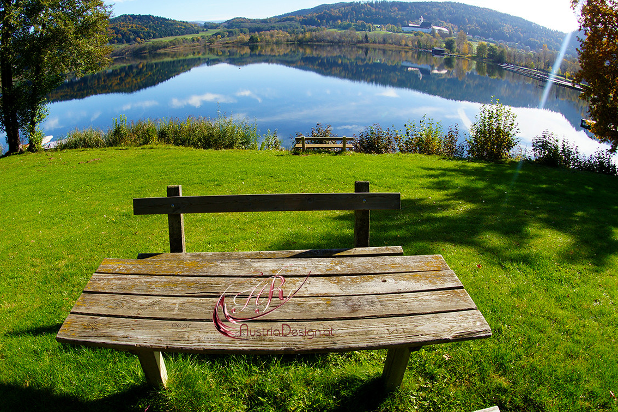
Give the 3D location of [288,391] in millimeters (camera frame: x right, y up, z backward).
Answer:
(-187, -1617, -3284)

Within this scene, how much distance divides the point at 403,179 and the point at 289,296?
29.6 feet

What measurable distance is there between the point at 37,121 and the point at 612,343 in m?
26.2

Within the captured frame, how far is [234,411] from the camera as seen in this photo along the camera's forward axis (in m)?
3.06

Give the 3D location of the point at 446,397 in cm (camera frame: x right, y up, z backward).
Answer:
(116, -165, -340)

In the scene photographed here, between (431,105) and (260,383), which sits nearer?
(260,383)

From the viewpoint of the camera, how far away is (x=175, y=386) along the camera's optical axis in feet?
10.5

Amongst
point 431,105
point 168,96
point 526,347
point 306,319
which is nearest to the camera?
point 306,319

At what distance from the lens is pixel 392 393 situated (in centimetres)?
335

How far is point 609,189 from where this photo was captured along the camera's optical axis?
1166 centimetres

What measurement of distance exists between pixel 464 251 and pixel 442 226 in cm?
111

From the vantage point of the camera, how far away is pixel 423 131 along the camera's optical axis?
1899 centimetres

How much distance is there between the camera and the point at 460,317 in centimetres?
271

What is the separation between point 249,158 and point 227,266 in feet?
40.5

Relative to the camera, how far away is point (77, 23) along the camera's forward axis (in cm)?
2116

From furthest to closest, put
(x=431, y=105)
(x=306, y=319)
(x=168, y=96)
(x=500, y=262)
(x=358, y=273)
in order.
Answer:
(x=168, y=96) > (x=431, y=105) > (x=500, y=262) > (x=358, y=273) > (x=306, y=319)

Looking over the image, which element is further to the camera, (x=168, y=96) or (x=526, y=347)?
(x=168, y=96)

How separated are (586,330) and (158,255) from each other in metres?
4.49

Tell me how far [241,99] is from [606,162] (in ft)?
174

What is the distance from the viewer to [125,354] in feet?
11.7

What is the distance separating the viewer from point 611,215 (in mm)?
8679

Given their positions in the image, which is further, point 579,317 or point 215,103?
point 215,103

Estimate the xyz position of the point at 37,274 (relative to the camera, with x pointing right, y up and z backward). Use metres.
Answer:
(-4.01, -1.02, -5.24)
